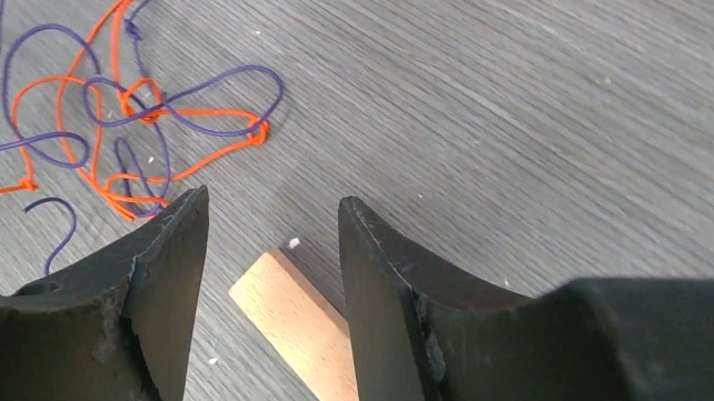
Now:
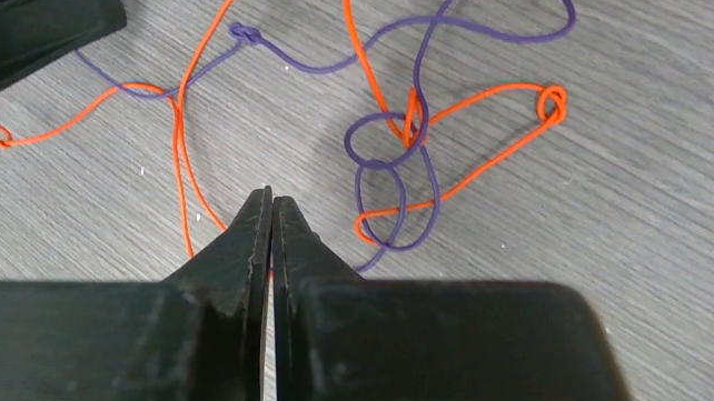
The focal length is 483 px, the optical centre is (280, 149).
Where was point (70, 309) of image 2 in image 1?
on the gripper
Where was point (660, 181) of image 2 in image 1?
[552, 144]
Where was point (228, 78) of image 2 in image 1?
[207, 38]
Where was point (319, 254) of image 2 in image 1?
on the gripper
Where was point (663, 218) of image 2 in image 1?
[554, 176]
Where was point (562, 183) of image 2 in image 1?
[473, 142]
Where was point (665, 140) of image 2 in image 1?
[556, 109]
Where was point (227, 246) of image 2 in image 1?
on the gripper
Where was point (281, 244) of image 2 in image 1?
on the gripper
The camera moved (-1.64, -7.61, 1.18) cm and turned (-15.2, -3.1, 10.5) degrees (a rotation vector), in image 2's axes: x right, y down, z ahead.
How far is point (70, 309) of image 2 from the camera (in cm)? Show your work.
Same point in image 1: it moves with the camera, so can't triangulate
Depth ≈ 3.3 cm
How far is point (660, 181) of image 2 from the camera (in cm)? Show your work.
Same point in image 1: (552, 144)
Lens distortion: small
Corrected for the turn = (552, 144) rotated by (15.2, 3.1, -10.5) degrees = (585, -47)
Disparity in y = -47 − 181 = -228 px
Pixels from centre = -47 − 149 = -196 px
Depth = (focal length × move down − pixels from centre × move ahead) / disparity = (483 × (-7.61) − (-196) × 1.18) / (-228) = (-3675.63 − (-231.28)) / (-228) = -3444.35 / (-228) = 15.1 cm
